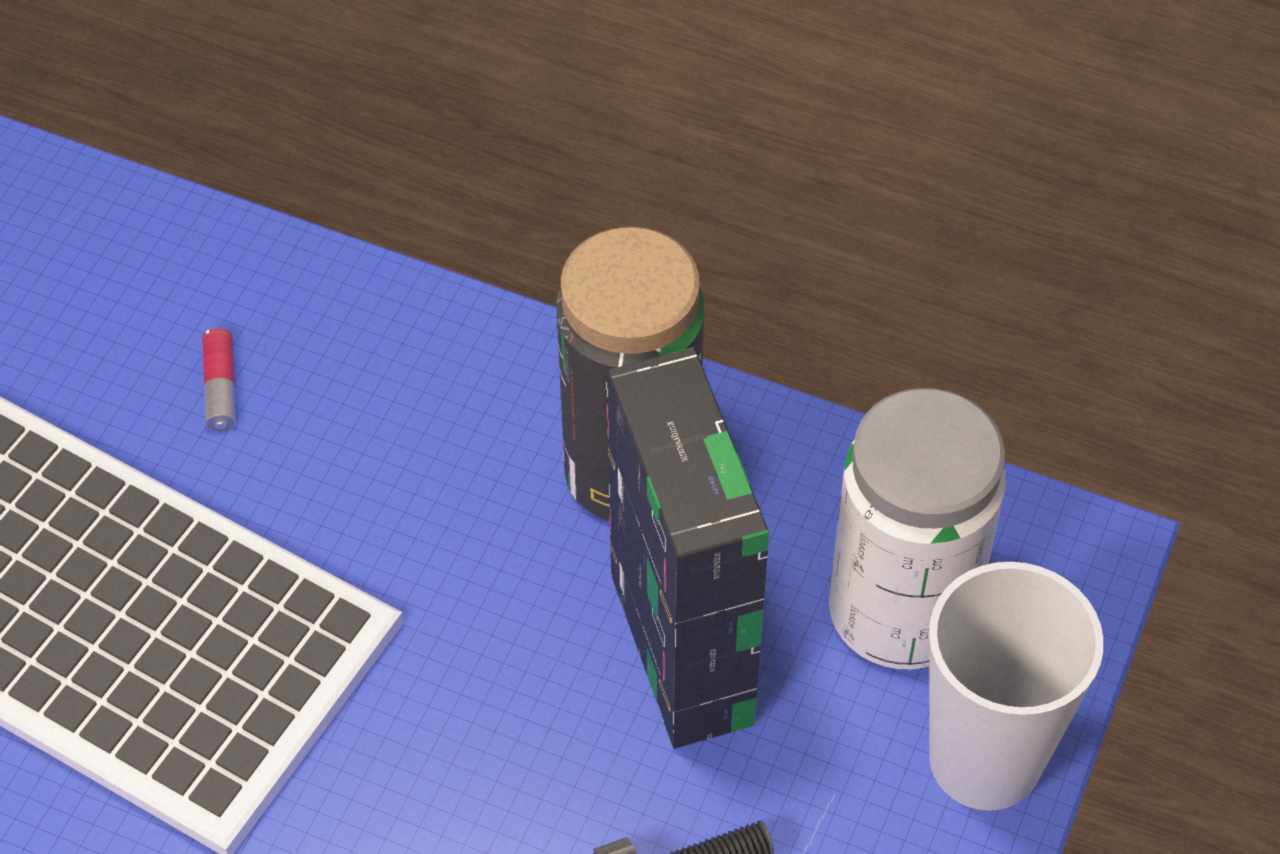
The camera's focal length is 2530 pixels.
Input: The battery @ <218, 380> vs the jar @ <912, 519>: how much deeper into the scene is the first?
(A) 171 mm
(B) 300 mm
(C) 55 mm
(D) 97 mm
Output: (A) 171 mm
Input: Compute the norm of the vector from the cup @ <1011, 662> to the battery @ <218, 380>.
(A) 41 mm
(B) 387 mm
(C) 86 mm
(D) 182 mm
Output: (B) 387 mm
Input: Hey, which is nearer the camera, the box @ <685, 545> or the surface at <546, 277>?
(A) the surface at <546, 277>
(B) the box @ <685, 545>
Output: (B) the box @ <685, 545>
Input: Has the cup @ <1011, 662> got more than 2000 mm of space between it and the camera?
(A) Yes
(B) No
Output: (B) No
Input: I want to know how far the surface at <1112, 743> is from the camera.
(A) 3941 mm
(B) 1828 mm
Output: (B) 1828 mm
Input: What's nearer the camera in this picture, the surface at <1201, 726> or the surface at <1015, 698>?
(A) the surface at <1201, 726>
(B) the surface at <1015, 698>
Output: (B) the surface at <1015, 698>
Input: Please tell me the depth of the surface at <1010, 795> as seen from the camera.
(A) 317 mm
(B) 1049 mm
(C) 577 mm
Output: (B) 1049 mm
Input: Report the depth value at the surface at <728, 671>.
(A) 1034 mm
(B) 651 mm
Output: (A) 1034 mm
